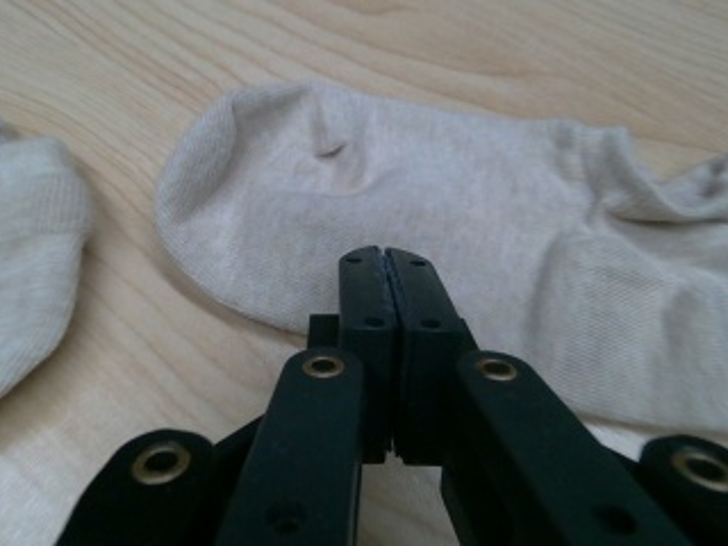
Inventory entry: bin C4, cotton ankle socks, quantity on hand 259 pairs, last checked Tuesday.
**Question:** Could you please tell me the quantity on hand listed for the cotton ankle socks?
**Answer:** The listed quantity on hand is 259 pairs.

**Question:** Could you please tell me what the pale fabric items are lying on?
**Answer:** They are lying on a light surface with a wood grain.

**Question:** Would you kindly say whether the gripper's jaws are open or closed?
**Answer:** The gripper is closed, with its two jaws pressed together.

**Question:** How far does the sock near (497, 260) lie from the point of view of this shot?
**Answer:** 125 millimeters.

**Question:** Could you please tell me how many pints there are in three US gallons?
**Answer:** There are 24 US pints in three US gallons.

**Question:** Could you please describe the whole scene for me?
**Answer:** Light grey or beige socks lie on a pale wood-grained surface, one stretching across the middle and right and part of another at the left edge. A black gripper with brass-coloured rings at its joints reaches in from the bottom of the view.

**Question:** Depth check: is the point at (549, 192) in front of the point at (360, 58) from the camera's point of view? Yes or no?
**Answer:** Yes.

